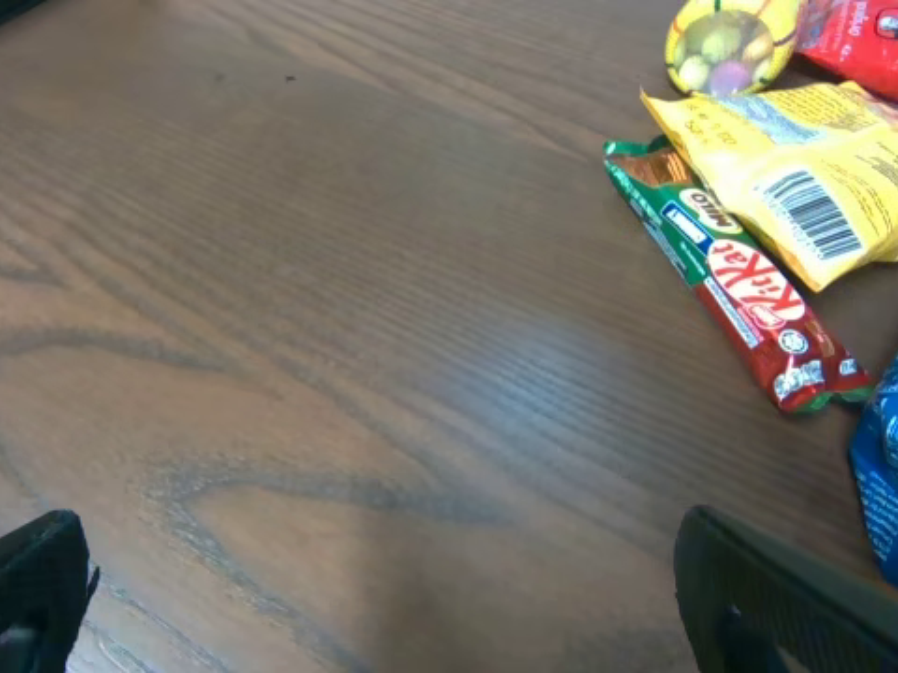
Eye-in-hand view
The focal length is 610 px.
Q: gripper-frame offset to the yellow packet at (837,178)? In centimeters, please. A rough figure will do.
A: 17cm right / 3cm up / 16cm forward
